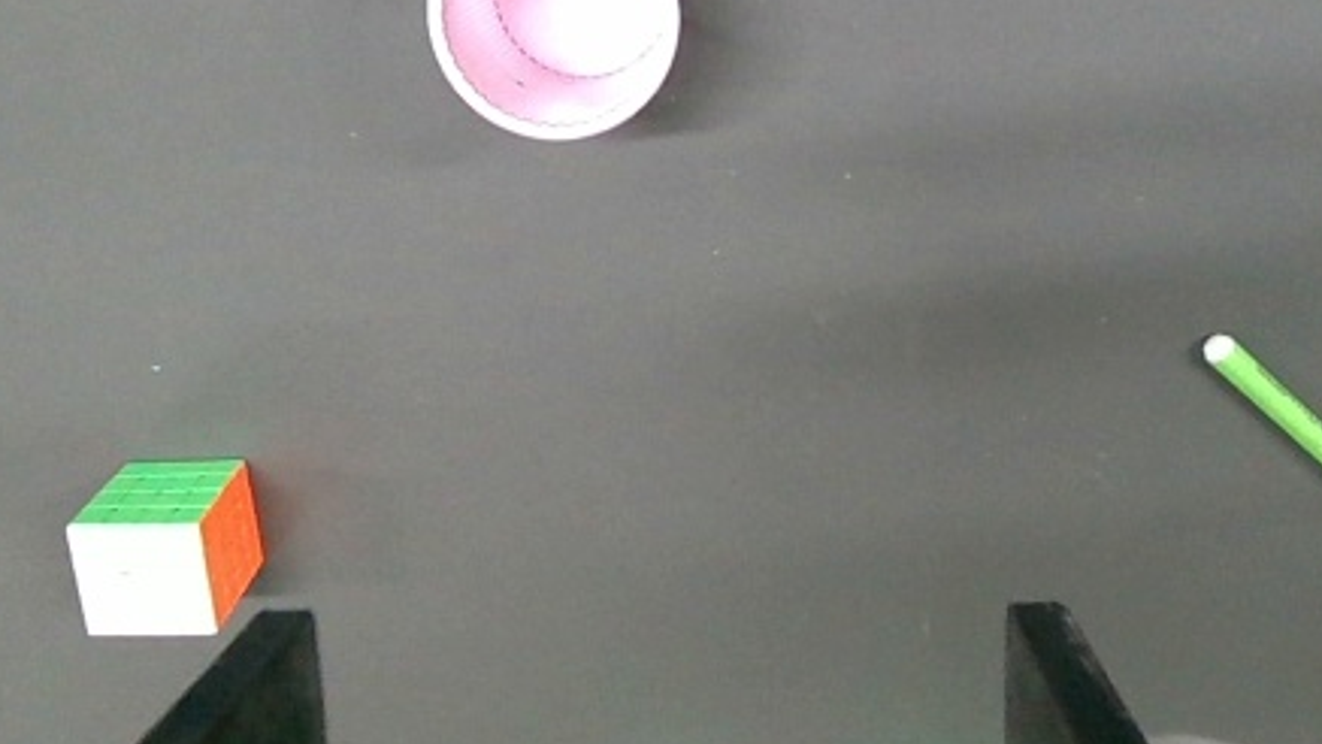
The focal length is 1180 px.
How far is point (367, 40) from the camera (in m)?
0.521
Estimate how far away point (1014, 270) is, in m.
0.559
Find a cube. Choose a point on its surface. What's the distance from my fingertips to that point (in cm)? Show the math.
Where the fingertips would meet: at (668, 683), depth: about 16.4 cm
Cube: at (167, 548), depth: about 53.3 cm
Forward = object depth - fingertip depth = 53.3 - 16.4 = 36.9 cm
Right of the fingertips: about -25.2 cm
Down from the fingertips: about 7.9 cm
Total distance = sqrt(forward^2 + right^2 + down^2) = sqrt(36.9^2 + (-25.2)^2 + 7.9^2) = 45.4 cm
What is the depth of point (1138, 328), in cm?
57.0
